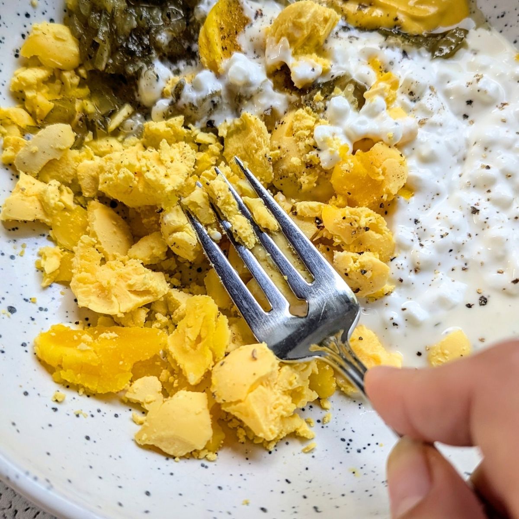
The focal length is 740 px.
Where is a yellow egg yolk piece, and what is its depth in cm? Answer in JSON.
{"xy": [97, 354], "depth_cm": 20.5}
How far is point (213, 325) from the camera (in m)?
0.209
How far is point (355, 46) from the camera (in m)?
0.252
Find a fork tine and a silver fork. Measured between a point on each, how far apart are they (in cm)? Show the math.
Fork tine: pixel (272, 248), depth ≈ 21.9 cm
Silver fork: pixel (317, 292), depth ≈ 21.3 cm
Difference across the image ≈ 1.8 cm
Depth difference = 21.9 - 21.3 = 0.6 cm
Distance = √(difference across the image² + depth difference²) = √(1.8² + 0.6²) = 1.9 cm
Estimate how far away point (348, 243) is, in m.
0.226
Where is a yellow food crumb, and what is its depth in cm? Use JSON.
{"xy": [449, 348], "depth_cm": 22.4}
